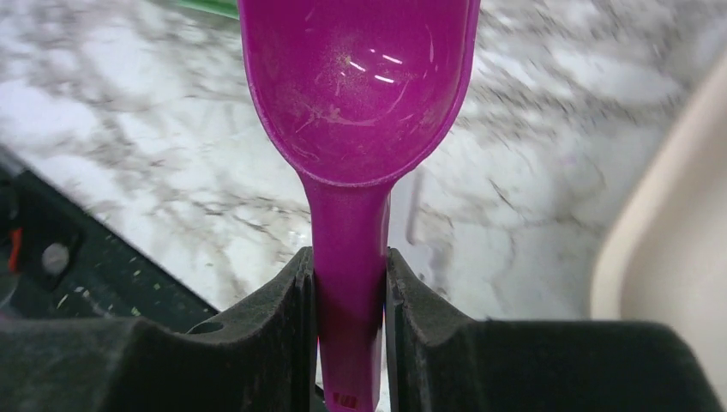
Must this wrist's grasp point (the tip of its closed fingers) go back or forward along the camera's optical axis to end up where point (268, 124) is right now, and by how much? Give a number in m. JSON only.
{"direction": "back", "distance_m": 0.049}

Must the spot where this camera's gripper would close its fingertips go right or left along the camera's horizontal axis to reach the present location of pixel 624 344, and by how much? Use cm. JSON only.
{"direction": "right", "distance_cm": 2.8}

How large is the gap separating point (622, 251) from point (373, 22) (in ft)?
0.468

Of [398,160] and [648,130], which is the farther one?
[648,130]

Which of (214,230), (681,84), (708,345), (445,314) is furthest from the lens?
(214,230)

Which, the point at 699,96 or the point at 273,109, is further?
the point at 699,96

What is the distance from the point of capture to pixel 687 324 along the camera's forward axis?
0.142m

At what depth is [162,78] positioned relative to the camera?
0.332 meters

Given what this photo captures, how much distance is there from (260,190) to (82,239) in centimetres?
19.6

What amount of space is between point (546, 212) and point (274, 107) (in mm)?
206

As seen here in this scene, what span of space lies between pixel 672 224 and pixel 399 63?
13.2 centimetres

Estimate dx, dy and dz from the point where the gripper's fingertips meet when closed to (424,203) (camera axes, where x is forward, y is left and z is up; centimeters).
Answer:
(11.7, -4.7, 2.2)

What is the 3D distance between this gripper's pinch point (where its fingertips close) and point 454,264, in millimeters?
131

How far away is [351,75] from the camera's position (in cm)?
9.9

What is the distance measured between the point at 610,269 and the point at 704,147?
6.0 cm

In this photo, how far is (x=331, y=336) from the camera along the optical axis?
0.128 m

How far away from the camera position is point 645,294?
5.94 inches

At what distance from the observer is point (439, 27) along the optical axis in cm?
9.4

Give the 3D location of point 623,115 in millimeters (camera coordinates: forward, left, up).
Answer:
(234, -164, 59)

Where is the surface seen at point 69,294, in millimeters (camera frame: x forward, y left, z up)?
(351, 282, -83)

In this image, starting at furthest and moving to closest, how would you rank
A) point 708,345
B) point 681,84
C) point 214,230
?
point 214,230, point 681,84, point 708,345

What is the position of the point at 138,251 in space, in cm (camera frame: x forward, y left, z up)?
(33.5, 20.6, -4.0)

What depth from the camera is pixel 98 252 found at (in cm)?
34.8

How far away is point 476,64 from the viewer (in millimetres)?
258

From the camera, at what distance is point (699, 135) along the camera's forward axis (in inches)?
5.88

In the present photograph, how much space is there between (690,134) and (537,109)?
4.08 inches
